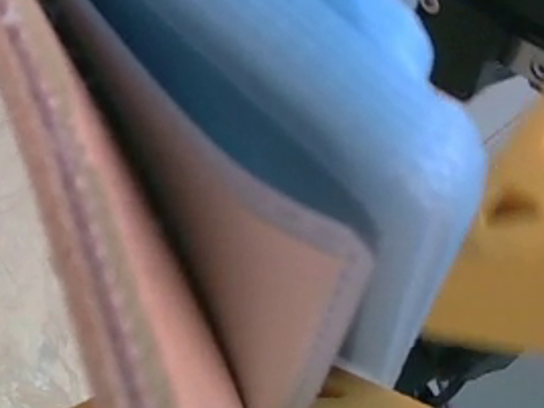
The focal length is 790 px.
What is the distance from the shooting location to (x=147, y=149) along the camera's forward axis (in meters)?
0.062

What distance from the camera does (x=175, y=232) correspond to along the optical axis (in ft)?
0.215

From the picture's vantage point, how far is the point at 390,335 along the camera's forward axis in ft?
0.226

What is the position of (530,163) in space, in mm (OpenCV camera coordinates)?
(32, -5, 100)

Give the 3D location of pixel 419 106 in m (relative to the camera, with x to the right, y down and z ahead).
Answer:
(0.010, -0.007, 0.053)

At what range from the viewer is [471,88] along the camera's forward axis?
175 millimetres

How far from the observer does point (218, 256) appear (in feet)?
0.210

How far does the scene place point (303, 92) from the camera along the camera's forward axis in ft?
0.172

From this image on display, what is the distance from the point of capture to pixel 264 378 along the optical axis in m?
0.072

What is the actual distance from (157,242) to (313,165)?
0.59 inches

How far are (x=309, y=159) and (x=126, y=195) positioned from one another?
0.014 m

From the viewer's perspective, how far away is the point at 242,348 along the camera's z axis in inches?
2.74

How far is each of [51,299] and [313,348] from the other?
0.365 metres

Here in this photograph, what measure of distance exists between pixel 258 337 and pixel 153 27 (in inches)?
1.08

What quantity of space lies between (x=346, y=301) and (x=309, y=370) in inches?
0.41

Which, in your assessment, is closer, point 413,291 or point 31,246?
point 413,291

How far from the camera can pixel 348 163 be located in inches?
2.11

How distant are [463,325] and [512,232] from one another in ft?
0.052

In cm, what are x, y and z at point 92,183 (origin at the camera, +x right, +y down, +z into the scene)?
(-1.2, -0.1, 5.3)
